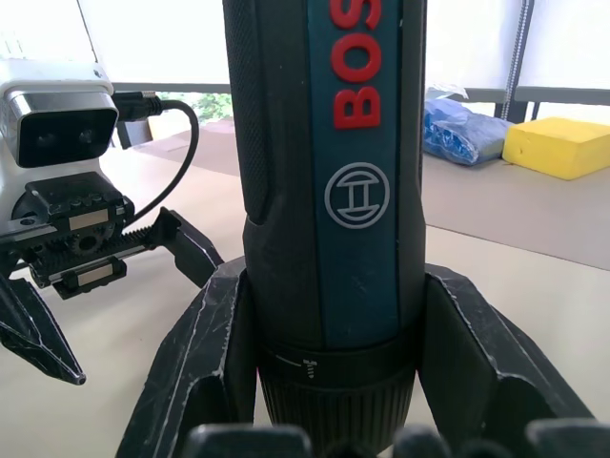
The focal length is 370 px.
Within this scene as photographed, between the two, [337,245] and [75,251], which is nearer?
[337,245]

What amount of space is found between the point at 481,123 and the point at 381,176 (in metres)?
0.54

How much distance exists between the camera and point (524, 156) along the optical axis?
1.573ft

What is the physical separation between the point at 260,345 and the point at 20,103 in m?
0.15

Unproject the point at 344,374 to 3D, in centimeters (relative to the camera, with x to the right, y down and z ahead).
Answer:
(0.8, 2.9, 7.4)

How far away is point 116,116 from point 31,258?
82 mm

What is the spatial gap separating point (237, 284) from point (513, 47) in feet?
2.93

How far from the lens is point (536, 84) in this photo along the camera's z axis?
2.445 ft

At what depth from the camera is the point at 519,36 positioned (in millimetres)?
741

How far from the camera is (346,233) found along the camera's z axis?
0.216ft

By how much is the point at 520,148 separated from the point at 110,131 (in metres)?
0.48

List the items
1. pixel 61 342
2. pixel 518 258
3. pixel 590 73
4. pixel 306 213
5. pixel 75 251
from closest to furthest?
pixel 306 213
pixel 61 342
pixel 75 251
pixel 518 258
pixel 590 73

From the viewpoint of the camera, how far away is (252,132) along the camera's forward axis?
0.214 feet

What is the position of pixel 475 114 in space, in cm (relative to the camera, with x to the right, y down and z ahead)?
(25.2, -16.7, 55.3)

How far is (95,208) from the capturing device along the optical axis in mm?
186

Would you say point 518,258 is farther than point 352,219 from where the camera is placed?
Yes

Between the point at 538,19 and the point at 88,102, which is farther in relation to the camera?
the point at 538,19

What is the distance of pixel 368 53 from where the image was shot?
0.06m

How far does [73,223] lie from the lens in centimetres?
18.1

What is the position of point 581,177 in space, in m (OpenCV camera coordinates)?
(0.337, -0.059, 0.452)

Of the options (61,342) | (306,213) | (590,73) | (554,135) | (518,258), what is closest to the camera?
(306,213)

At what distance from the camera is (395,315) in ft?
0.24
